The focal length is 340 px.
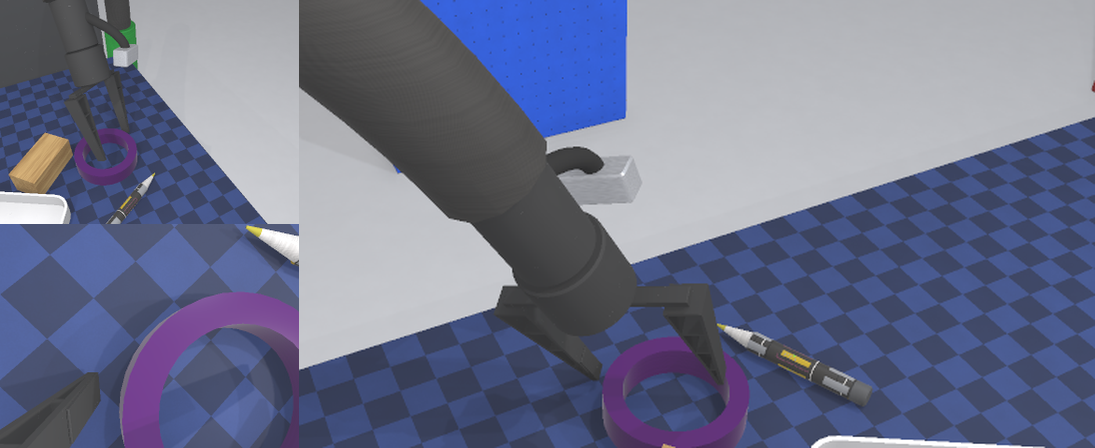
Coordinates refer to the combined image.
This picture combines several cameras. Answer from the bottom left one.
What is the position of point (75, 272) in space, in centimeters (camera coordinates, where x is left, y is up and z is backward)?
(3.2, 2.9, -15.9)

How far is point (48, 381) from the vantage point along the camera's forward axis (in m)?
0.156

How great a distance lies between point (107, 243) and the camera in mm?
162

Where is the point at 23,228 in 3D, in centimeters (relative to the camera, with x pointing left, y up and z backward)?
(5.4, 4.7, -15.8)

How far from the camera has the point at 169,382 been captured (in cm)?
16.2

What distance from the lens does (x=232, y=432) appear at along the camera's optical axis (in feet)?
0.541

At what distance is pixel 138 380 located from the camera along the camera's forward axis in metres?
0.136

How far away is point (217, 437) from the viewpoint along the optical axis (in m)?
0.164

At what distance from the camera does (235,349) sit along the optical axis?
0.549 ft

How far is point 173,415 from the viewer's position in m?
0.162

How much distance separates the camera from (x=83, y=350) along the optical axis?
0.158 meters
